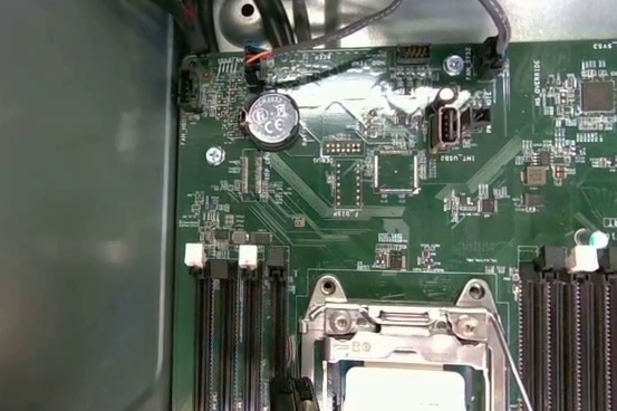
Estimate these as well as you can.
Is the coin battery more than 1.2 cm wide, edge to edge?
yes
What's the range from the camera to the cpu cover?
16.5 cm
